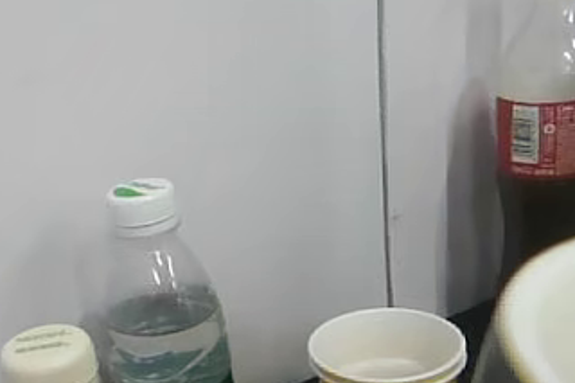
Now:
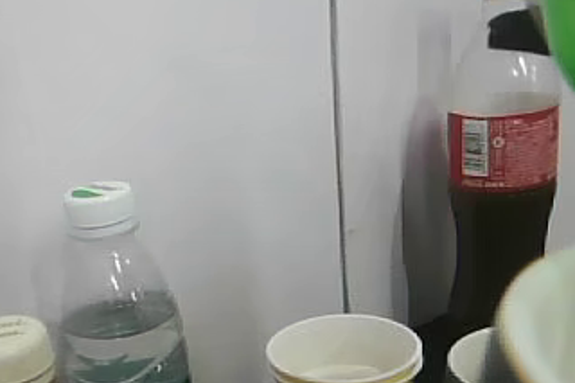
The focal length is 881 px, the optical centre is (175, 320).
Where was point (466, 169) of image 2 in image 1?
[515, 156]
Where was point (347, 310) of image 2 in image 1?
[390, 300]
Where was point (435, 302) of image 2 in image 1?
[481, 288]
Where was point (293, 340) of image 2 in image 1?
[335, 336]
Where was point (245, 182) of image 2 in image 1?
[288, 172]
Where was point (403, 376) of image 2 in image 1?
[446, 374]
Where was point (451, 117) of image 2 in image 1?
[501, 103]
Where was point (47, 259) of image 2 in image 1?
[90, 253]
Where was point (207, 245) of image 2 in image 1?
[249, 235]
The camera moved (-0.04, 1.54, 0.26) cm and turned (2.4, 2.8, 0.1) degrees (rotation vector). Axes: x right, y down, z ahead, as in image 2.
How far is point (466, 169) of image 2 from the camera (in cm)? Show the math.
Match in image 1: (515, 156)
Lens distortion: small
Without the rotation = (515, 156) rotated by (-2.4, -2.8, -0.1) degrees = (464, 196)
Parallax in y = 196 - 169 = 27 px
Pixels from centre = 196 - 320 = -124 px
Depth = (focal length × move down - pixels from centre × move ahead) / parallax = (881 × 1.54 - (-124) × 0.26) / 27 = (1356.74 - (-32.24)) / 27 = 1388.98 / 27 = 51.4 cm
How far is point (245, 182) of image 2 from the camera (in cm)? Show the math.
Match in image 1: (288, 172)
Lens distortion: small
Without the rotation = (288, 172) rotated by (-2.4, -2.8, -0.1) degrees = (244, 210)
Parallax in y = 210 - 182 = 28 px
Pixels from centre = 210 - 320 = -110 px
Depth = (focal length × move down - pixels from centre × move ahead) / parallax = (881 × 1.54 - (-110) × 0.26) / 28 = (1356.74 - (-28.6)) / 28 = 1385.34 / 28 = 49.5 cm
